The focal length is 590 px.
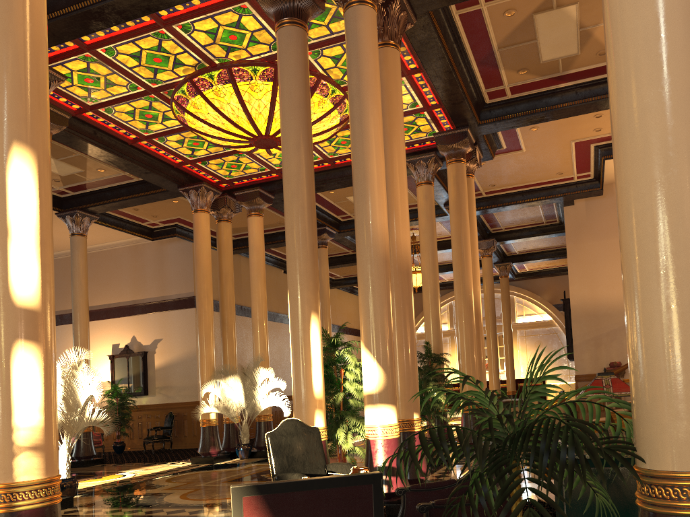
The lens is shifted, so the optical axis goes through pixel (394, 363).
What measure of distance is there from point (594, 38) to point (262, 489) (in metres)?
8.80

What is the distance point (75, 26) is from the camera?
278 inches

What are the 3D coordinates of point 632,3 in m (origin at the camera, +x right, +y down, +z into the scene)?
(0.84, -1.27, 2.07)

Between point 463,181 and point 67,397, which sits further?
point 463,181

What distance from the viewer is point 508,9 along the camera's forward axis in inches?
306

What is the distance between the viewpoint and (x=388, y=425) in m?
5.95

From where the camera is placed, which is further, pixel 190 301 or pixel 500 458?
pixel 190 301

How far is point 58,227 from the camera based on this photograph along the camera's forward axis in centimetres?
1596

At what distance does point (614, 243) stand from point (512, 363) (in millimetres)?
7931

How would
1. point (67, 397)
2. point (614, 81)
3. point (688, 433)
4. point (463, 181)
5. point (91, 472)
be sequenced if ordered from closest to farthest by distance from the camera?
point (688, 433) < point (614, 81) < point (67, 397) < point (463, 181) < point (91, 472)

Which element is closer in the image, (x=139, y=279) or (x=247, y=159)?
(x=247, y=159)

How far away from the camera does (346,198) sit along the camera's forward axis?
584 inches

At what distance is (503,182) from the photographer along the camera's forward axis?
14.5 metres

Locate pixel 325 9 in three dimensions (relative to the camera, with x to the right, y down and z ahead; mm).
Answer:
(-822, -4102, 6787)

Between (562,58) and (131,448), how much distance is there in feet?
49.3

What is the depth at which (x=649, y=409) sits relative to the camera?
6.71 ft

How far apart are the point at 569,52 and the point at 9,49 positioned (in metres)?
8.06

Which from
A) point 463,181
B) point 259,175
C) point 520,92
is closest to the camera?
point 520,92

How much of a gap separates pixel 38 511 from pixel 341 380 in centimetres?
407

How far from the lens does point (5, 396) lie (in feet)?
9.82

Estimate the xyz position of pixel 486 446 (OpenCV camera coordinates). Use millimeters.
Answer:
(377, 329, 2298)

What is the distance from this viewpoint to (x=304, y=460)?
186 inches

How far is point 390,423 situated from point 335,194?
992 cm
